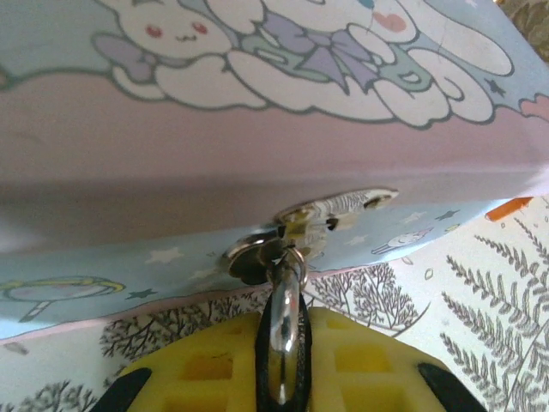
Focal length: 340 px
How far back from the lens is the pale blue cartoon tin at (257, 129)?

About 4.5 centimetres

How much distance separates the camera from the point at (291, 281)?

About 6.6 centimetres

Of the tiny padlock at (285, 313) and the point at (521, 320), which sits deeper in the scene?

The point at (521, 320)

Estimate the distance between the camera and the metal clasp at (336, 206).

About 5.8 centimetres

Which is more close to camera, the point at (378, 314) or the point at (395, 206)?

The point at (395, 206)

